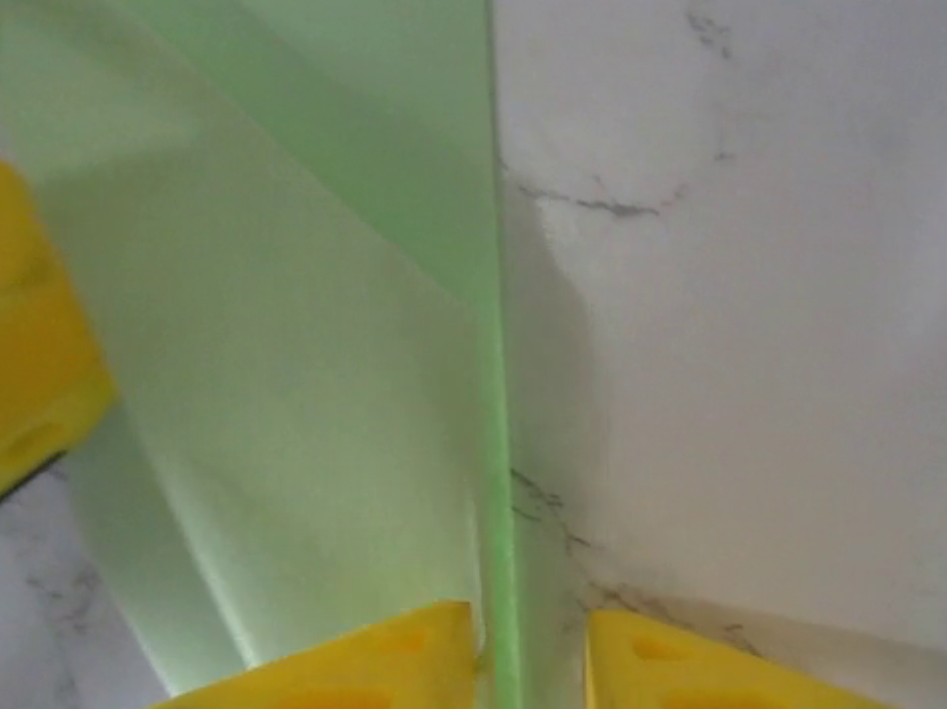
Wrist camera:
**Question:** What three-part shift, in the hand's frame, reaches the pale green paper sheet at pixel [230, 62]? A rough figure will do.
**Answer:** 5 cm left, 6 cm up and 6 cm forward in the gripper frame.

